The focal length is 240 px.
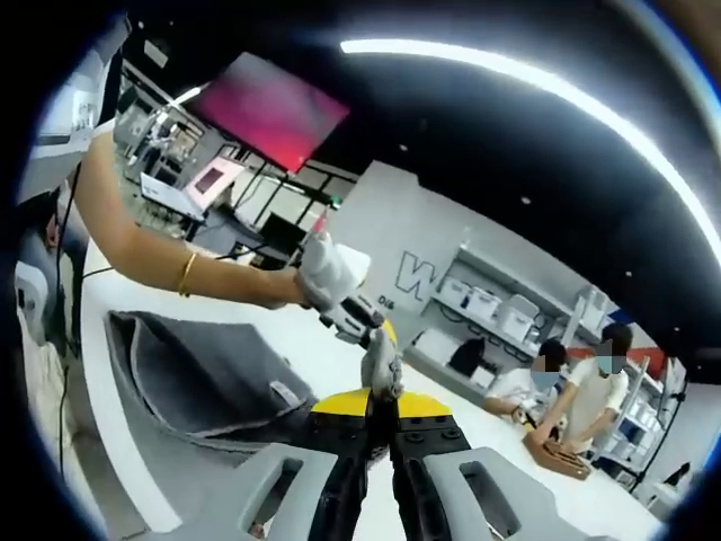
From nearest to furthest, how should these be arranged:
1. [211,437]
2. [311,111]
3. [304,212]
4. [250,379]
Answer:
[211,437] → [250,379] → [311,111] → [304,212]

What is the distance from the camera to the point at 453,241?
277.5 cm

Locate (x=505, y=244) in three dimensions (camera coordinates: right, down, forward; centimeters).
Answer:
(168.3, -45.7, 266.7)

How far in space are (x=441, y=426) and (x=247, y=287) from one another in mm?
282

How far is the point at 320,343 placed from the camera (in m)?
0.736

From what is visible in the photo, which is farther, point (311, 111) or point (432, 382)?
point (432, 382)

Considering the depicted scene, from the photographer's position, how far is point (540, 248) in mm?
2584

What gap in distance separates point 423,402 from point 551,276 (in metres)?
3.341

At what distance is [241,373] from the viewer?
319 millimetres

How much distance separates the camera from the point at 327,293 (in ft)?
0.894

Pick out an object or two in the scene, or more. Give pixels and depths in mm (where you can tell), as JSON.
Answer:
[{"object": "thin gold bangle", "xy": [185, 274]}, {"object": "small white label", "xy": [286, 393], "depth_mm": 348}, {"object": "white table", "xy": [124, 473]}, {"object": "dark grey towel", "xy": [214, 372], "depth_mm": 274}]

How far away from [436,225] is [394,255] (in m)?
0.644

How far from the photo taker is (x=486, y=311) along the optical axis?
217.3 centimetres

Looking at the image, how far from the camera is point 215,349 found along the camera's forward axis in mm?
325

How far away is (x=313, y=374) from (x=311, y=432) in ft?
1.571

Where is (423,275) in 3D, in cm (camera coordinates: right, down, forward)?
(59.9, -5.3, 277.3)

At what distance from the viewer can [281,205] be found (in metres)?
4.102

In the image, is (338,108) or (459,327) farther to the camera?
(459,327)
